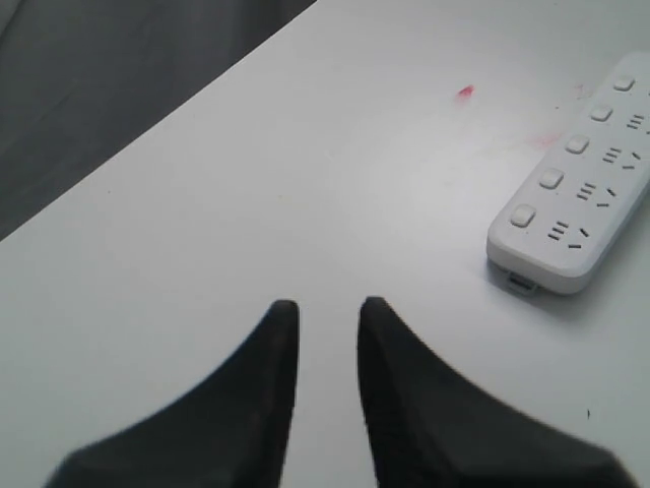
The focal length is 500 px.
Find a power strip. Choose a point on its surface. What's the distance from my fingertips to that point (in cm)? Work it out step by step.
Where the fingertips would meet: at (330, 354), depth ≈ 12.0 cm
Power strip: at (574, 203), depth ≈ 35.9 cm
Ahead = object depth - fingertip depth = 35.9 - 12.0 = 23.9 cm
Right of the fingertips ≈ 17.7 cm
Down from the fingertips ≈ -4.4 cm
Straight-line distance = √(ahead² + right² + down²) = √(23.9² + 17.7² + (-4.4)²) = 30.1 cm
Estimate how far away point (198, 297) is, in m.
0.429
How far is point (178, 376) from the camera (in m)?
0.108
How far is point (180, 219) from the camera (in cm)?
49.9
